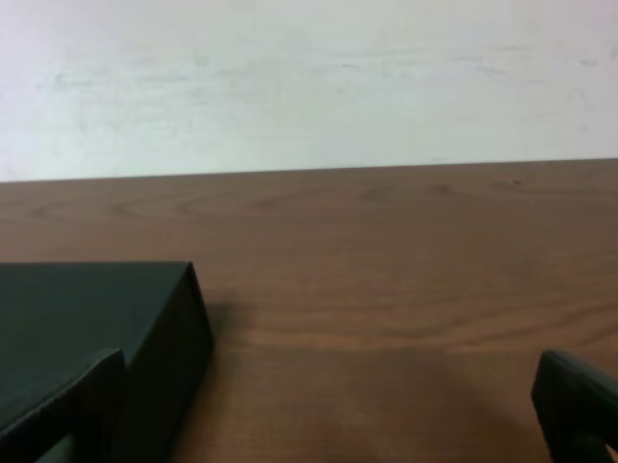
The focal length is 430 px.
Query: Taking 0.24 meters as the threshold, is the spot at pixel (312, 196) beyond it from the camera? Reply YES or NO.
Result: YES.
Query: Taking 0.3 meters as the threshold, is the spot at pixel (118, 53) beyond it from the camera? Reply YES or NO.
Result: YES.
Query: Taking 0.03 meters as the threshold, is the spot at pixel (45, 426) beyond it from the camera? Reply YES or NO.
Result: YES.
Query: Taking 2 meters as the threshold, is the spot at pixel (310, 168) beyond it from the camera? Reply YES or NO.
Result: NO.
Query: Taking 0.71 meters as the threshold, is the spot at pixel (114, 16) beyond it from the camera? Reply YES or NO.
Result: NO.
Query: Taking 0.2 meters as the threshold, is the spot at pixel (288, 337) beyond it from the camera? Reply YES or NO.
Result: YES.
